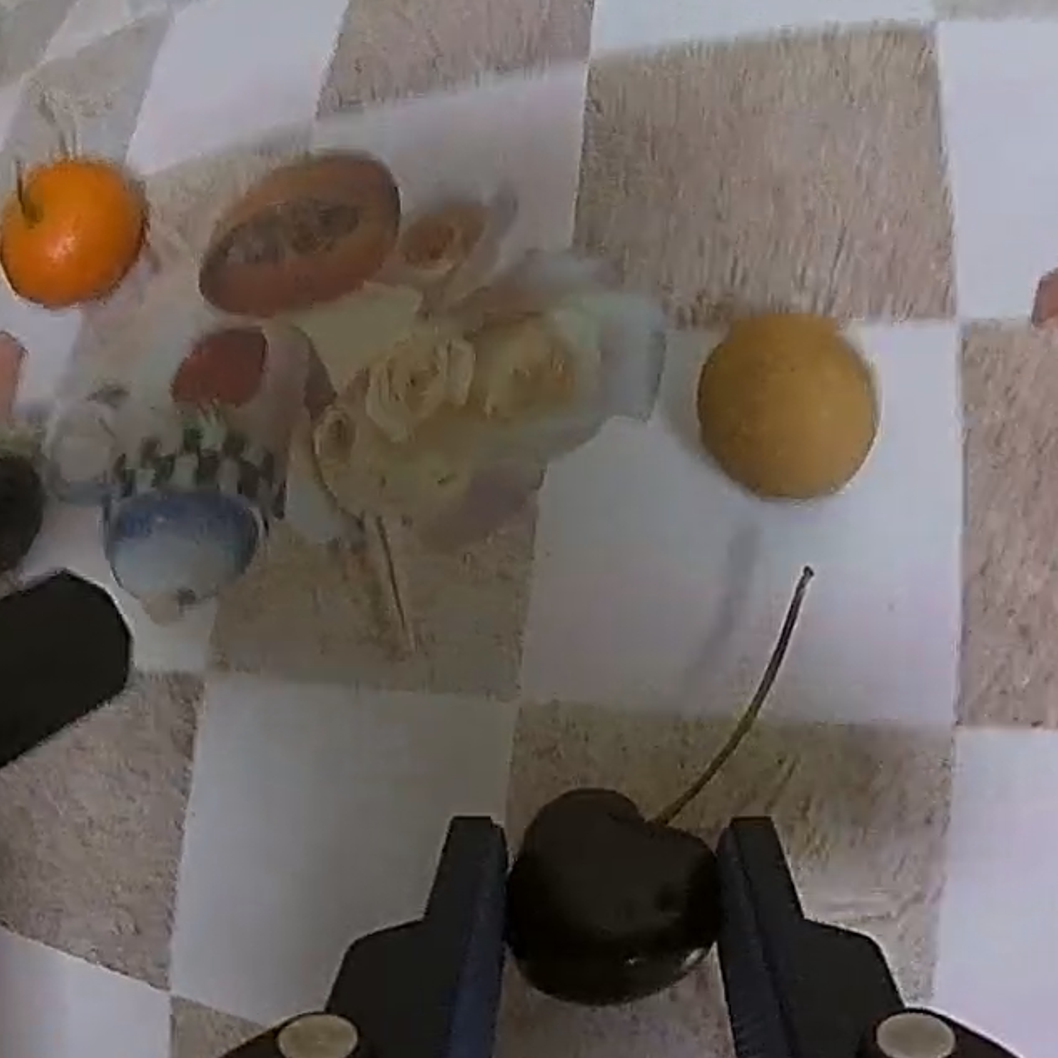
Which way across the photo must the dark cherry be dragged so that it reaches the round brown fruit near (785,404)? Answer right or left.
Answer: right
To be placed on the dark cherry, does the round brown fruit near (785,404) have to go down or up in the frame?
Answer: down
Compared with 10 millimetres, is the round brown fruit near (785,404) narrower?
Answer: no
